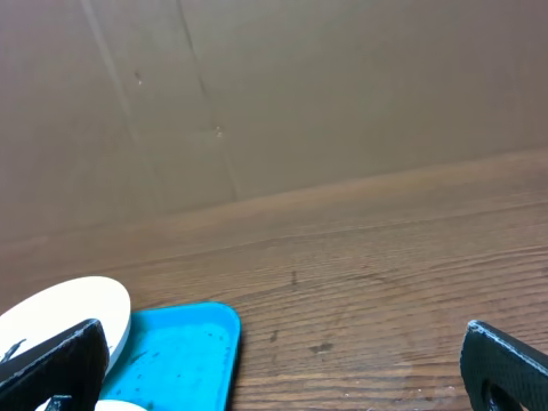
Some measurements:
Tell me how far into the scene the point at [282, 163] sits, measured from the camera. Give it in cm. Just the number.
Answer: 60.6
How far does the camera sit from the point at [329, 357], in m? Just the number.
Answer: 0.309
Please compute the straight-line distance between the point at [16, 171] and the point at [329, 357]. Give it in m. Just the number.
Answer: 0.652
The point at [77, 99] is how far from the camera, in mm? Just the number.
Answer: 599
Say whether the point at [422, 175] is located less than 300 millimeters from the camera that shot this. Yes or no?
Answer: No
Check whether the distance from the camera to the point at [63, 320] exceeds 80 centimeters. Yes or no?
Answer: No
